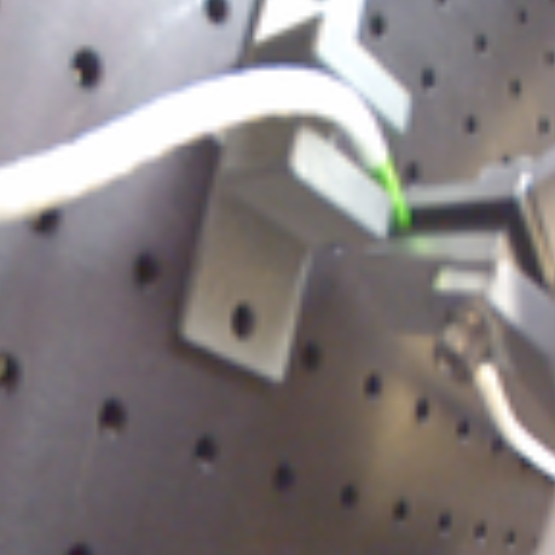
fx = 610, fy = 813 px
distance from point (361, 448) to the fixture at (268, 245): 5.6 centimetres
